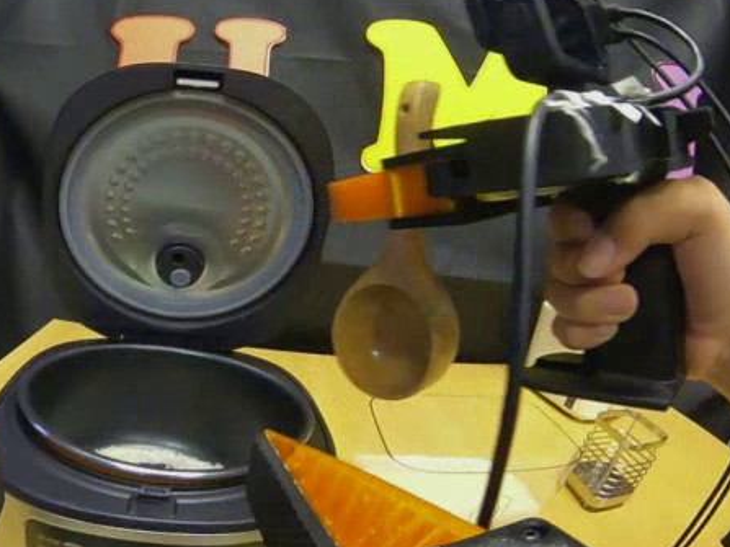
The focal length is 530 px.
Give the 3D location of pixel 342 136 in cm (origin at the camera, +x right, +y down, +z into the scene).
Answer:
(-2.8, -24.9, 83.1)

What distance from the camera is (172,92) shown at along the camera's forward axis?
12.22 inches

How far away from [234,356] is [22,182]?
67.7 centimetres

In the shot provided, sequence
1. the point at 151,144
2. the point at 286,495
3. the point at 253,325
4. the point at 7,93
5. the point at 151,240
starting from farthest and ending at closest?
1. the point at 7,93
2. the point at 253,325
3. the point at 151,240
4. the point at 151,144
5. the point at 286,495

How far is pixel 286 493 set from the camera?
0.118 meters

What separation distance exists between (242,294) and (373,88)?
0.561 m

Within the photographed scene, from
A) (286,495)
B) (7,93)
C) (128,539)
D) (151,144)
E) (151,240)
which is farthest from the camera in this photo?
(7,93)

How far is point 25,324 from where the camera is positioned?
0.802 metres

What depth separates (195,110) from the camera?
32.5cm

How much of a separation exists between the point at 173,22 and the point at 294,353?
695 millimetres

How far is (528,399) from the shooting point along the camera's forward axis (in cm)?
77.3

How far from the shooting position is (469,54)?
0.807 m

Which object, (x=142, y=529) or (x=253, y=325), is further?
(x=253, y=325)

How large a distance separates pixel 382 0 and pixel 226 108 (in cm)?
62.9

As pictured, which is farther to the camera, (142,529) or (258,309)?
(258,309)

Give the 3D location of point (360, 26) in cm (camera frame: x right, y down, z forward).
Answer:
(2.7, -46.2, 80.7)

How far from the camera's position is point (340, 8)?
0.804 m

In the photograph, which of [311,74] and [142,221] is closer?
[142,221]

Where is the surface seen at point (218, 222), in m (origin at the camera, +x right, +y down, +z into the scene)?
(-0.111, -0.044, 0.382)

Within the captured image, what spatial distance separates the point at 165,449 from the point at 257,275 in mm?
176

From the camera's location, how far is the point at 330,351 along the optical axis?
891 mm

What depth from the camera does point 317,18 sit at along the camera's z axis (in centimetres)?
80.9

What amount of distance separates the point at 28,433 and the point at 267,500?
6.84 inches
